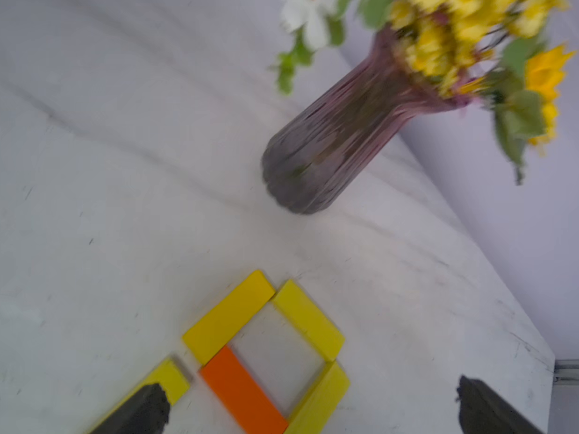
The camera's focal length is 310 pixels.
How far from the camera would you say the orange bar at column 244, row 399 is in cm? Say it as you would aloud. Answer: twenty-eight centimetres
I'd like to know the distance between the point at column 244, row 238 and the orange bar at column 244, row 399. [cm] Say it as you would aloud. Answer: fifteen centimetres
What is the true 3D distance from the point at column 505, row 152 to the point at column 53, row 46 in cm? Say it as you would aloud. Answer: forty-two centimetres
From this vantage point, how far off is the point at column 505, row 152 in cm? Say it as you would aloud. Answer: twenty-two centimetres
